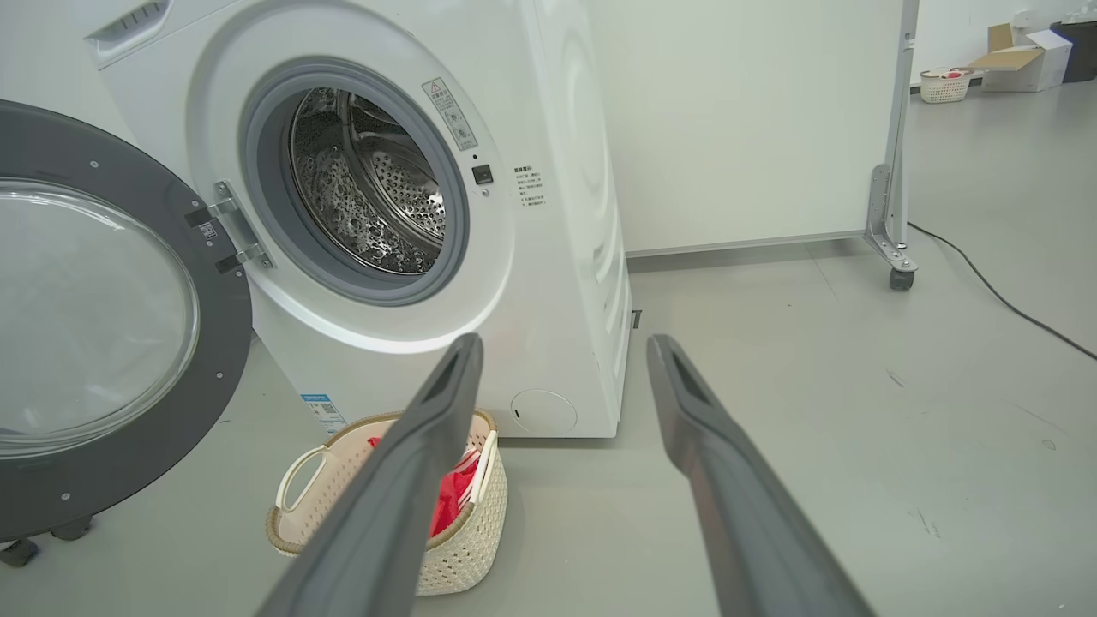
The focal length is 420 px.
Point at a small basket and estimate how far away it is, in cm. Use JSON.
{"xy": [945, 85], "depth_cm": 196.8}
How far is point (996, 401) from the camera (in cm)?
57.4
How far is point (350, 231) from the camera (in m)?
0.685
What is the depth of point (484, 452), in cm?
50.1
